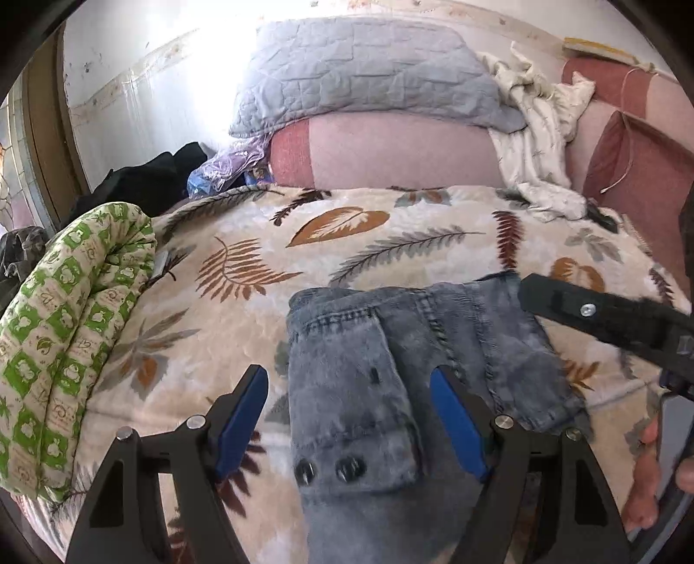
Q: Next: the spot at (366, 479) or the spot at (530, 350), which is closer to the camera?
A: spot at (366, 479)
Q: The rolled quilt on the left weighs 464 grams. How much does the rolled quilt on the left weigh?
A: The rolled quilt on the left weighs 464 grams.
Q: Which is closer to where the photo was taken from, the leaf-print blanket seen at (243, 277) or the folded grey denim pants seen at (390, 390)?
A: folded grey denim pants
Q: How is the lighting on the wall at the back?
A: Very bright, with a washed-out patch.
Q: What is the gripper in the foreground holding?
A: Its jaws are open and it doesn't appear to be holding anything.
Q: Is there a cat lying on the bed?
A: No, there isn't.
